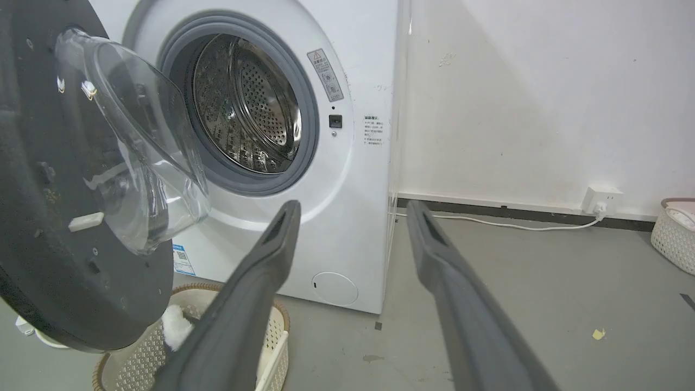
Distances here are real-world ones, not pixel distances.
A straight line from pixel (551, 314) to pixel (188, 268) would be 38.0 in long.
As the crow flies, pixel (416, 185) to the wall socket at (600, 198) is 23.6 in.
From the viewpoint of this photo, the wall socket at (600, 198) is 33.7 in away.
